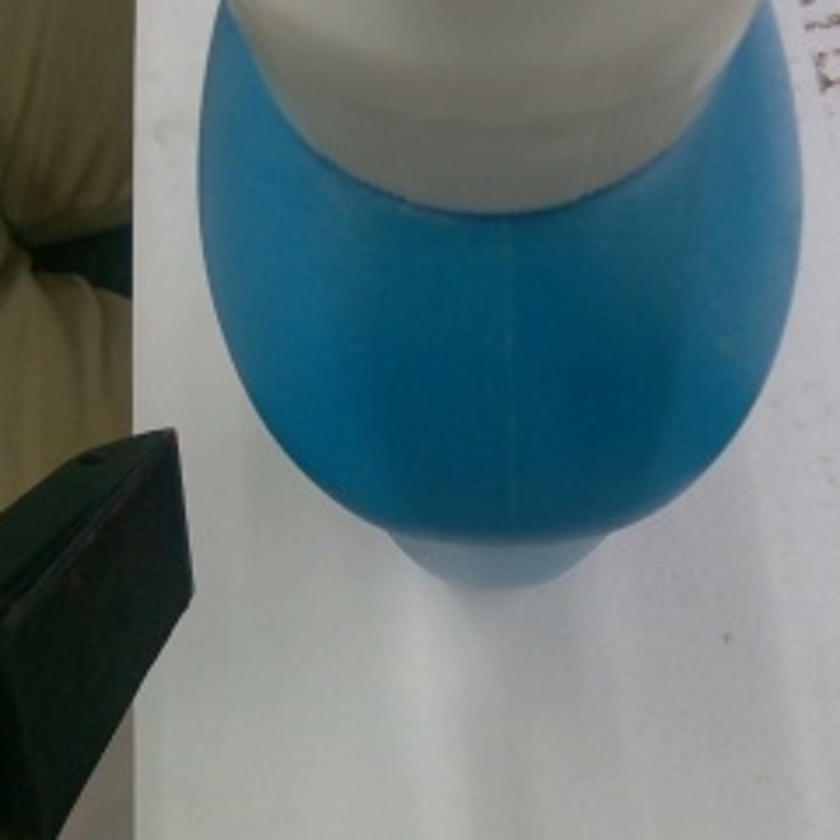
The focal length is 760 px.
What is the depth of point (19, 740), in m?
0.06
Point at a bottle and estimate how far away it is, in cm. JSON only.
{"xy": [502, 204], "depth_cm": 4.7}
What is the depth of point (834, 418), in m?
0.22
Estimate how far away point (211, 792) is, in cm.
20.6
